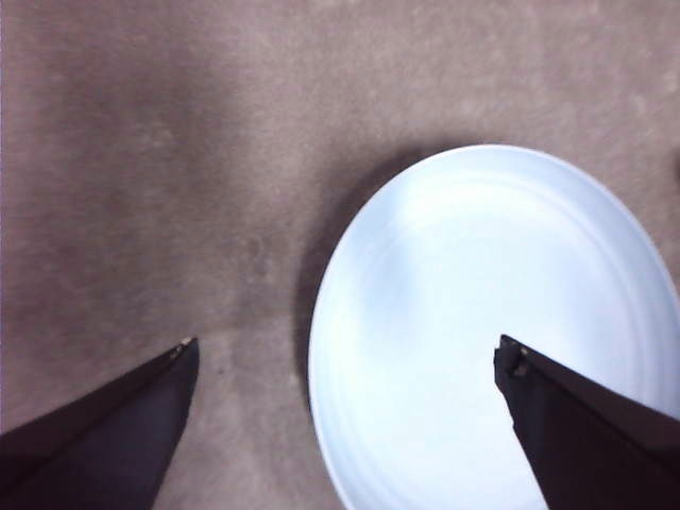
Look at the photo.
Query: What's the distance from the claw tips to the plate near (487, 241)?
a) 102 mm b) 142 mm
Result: b) 142 mm
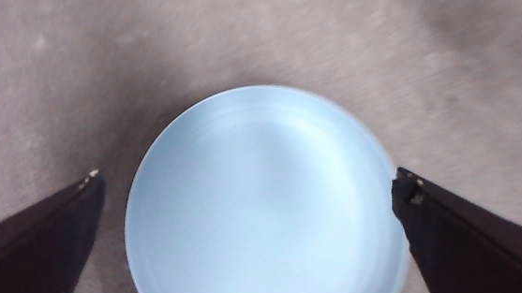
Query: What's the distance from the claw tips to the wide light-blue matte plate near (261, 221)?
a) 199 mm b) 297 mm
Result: a) 199 mm
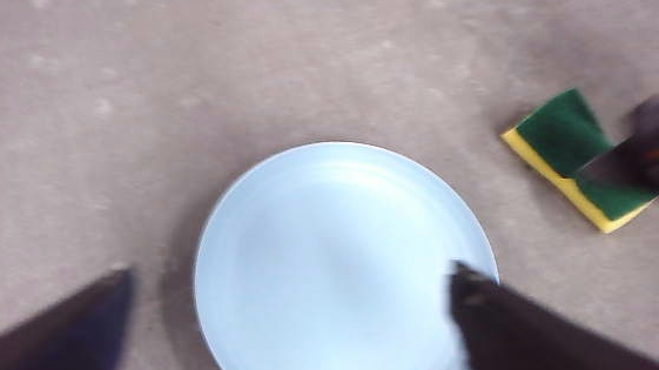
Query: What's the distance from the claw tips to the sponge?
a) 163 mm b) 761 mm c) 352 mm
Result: c) 352 mm
